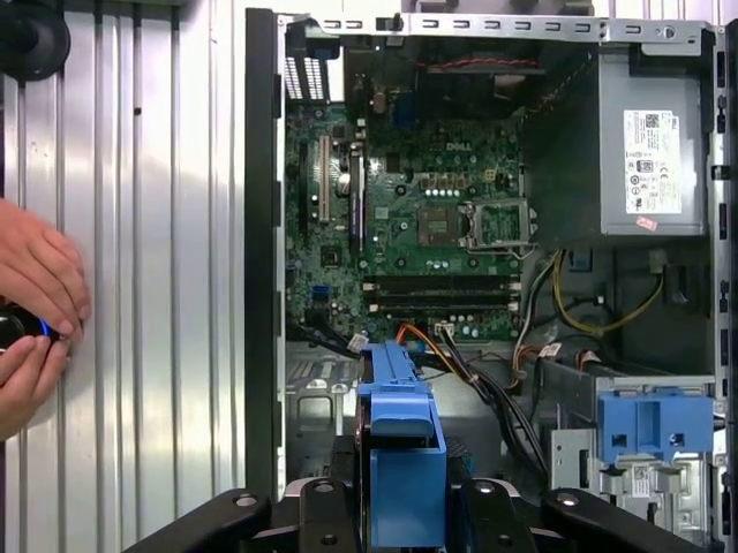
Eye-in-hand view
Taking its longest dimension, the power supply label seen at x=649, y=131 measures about 78 mm.
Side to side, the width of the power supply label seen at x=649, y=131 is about 41 mm.
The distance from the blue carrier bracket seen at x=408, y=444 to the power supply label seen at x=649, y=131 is 332 mm.
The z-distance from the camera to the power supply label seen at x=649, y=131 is 340 mm.
